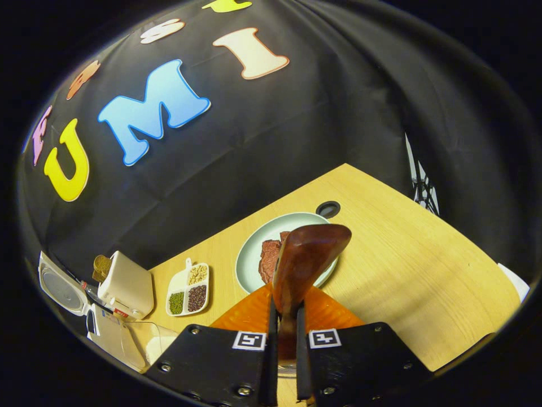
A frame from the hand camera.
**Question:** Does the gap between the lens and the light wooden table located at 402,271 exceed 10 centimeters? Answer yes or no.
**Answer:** yes

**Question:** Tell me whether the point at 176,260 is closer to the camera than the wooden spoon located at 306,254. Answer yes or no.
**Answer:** no

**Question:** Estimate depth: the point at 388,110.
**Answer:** It's roughly 41.9 centimeters from the lens.

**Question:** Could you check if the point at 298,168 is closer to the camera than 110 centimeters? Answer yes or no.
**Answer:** yes

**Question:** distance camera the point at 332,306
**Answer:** 9.2 centimeters, roughly.

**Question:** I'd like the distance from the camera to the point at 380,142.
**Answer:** Its depth is about 49.4 centimeters.

